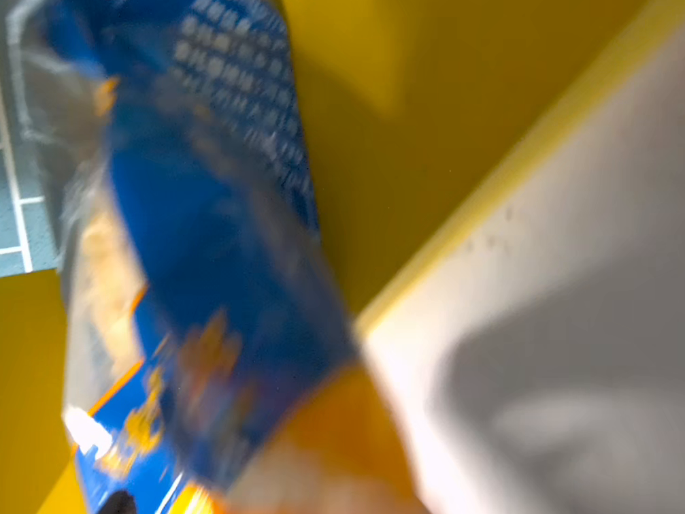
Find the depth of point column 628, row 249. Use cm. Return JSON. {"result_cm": 7.8}
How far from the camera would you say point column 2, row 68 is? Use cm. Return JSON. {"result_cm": 29.7}
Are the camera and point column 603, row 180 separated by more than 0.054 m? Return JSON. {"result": true}
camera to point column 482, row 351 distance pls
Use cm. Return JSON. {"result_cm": 10.1}
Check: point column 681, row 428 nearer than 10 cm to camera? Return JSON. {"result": true}
